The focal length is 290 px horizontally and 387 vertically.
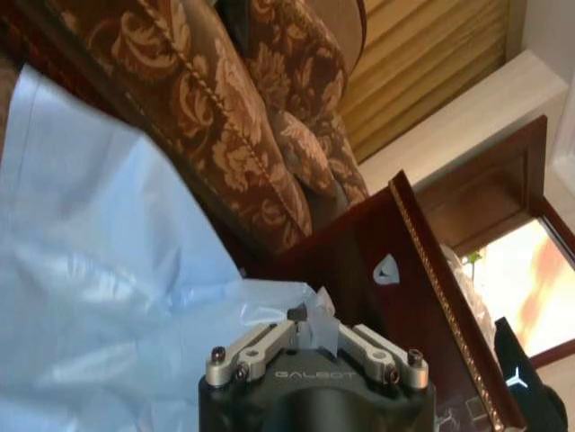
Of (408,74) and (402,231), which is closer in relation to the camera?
(402,231)

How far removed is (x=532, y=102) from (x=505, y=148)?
1.358 feet

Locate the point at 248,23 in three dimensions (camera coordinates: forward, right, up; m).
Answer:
(1.317, -0.196, 0.657)

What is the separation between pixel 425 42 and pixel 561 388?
241.1 cm

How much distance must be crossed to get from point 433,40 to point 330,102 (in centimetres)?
170.5

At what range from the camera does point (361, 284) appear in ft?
2.36

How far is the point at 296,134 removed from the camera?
1.39 meters

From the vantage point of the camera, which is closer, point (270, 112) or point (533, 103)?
point (270, 112)

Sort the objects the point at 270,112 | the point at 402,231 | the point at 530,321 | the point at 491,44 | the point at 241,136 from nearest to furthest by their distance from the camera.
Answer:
1. the point at 402,231
2. the point at 241,136
3. the point at 270,112
4. the point at 530,321
5. the point at 491,44

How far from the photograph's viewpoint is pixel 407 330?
2.069 feet

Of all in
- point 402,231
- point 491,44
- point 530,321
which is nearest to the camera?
point 402,231

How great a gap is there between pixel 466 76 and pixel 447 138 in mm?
841

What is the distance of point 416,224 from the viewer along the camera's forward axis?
2.335 feet

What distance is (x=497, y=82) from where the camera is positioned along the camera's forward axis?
8.703 ft

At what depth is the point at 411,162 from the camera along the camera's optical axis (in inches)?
109.93

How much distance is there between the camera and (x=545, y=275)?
8.427ft

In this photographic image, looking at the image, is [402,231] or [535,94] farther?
[535,94]

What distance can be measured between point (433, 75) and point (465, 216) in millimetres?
1163

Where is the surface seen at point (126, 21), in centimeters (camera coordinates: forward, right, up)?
(66.3, -37.8, 33.7)

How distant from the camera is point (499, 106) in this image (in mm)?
2536

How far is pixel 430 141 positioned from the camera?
276.8 centimetres

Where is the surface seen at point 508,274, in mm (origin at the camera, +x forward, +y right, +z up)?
(2723, 2026, -391)

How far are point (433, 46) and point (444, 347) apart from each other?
2.89 m
